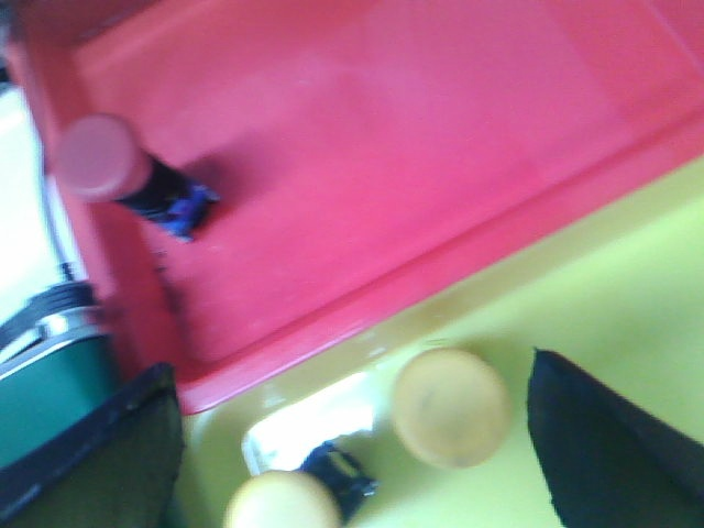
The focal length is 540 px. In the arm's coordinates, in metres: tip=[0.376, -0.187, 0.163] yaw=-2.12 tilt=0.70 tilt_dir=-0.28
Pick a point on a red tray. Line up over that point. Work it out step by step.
Red tray: pixel (440, 144)
Where the gripper would land: (403, 406)
Gap right in the image ~ 0.018 m
Gap up in the image ~ 0.128 m
Image right, in the arm's axes = (cos(yaw), sin(yaw)) = (cos(-2.12), sin(-2.12)) = (-0.522, -0.853)
Image up, in the arm's axes = (-sin(yaw), cos(yaw)) = (0.853, -0.522)
Move = gap right * image right + gap up * image up = 0.018 * (-0.522, -0.853) + 0.128 * (0.853, -0.522) = (0.100, -0.082) m
New position = tip + move = (0.376, -0.187) + (0.100, -0.082) = (0.476, -0.269) m
Distance to move = sqrt(0.100**2 + (-0.082)**2) = 0.129 m
Lined up before the move (within 0.02 m)? 0.129 >= 0.02, so no
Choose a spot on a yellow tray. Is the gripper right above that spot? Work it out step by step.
Yellow tray: pixel (638, 298)
Where the gripper would land: (403, 406)
Gap right in the image ~ 0.096 m
Gap up in the image ~ 0.044 m
Image right, in the arm's axes = (cos(yaw), sin(yaw)) = (cos(-2.12), sin(-2.12)) = (-0.522, -0.853)
Image up, in the arm's axes = (-sin(yaw), cos(yaw)) = (0.853, -0.522)
Move = gap right * image right + gap up * image up = 0.096 * (-0.522, -0.853) + 0.044 * (0.853, -0.522) = (-0.013, -0.105) m
New position = tip + move = (0.376, -0.187) + (-0.013, -0.105) = (0.363, -0.292) m
Distance to move = sqrt((-0.013)**2 + (-0.105)**2) = 0.106 m
Lined up (within 0.02 m)? 0.106 >= 0.02, so no
